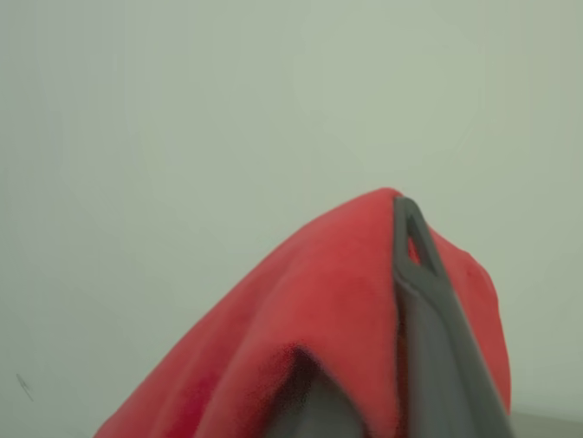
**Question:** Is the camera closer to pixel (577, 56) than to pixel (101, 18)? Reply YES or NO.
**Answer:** YES.

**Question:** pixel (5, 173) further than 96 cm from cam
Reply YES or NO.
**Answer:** NO.

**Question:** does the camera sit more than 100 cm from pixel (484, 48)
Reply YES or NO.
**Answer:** NO.

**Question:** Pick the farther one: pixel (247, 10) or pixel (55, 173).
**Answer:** Pixel (55, 173).

